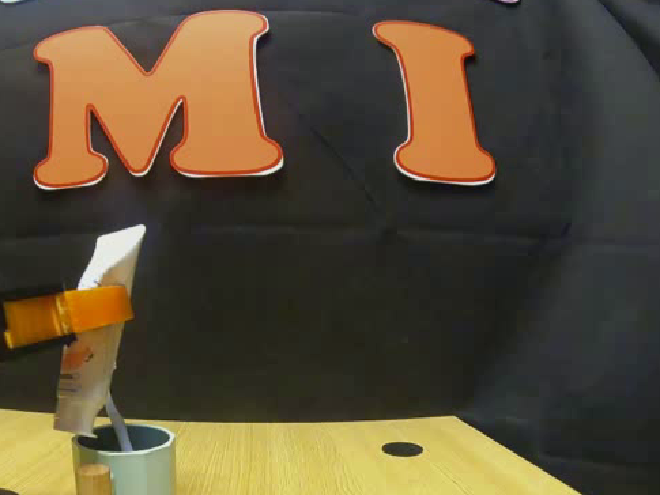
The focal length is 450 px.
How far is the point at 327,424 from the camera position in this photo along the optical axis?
525 mm

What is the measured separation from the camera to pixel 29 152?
49.9 cm

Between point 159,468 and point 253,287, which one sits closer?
point 159,468

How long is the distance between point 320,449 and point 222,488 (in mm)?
142

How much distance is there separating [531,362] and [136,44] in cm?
74.4

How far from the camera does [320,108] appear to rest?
548 mm

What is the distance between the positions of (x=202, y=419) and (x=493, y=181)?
0.555 m

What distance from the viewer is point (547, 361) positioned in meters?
0.576

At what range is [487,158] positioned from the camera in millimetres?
575

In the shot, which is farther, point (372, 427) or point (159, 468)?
point (372, 427)

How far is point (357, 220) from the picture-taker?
21.93 inches

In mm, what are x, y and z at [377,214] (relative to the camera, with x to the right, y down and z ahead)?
(63, -49, 560)

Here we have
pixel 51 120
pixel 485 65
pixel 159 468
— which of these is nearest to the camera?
pixel 159 468

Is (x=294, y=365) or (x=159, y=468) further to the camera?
(x=294, y=365)

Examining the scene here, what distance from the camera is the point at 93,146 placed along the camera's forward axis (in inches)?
20.09

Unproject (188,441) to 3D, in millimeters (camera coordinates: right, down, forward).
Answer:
(-152, 251, 433)

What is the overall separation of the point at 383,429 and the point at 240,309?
0.837 feet

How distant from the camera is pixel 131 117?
0.515 m

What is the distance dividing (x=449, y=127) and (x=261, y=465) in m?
0.523

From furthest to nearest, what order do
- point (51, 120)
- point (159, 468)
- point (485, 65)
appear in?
point (485, 65)
point (51, 120)
point (159, 468)

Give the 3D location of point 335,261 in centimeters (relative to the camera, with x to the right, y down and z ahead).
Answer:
(0.7, 2.0, 55.6)

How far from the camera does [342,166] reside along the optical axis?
0.553m

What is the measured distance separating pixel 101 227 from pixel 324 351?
0.348 m
